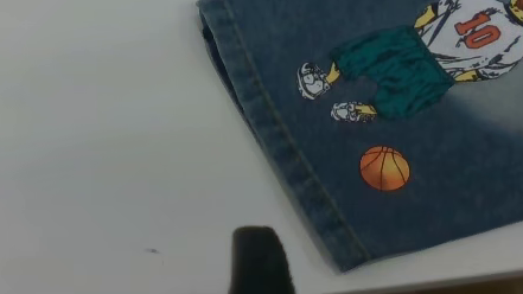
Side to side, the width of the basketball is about 1 inch.
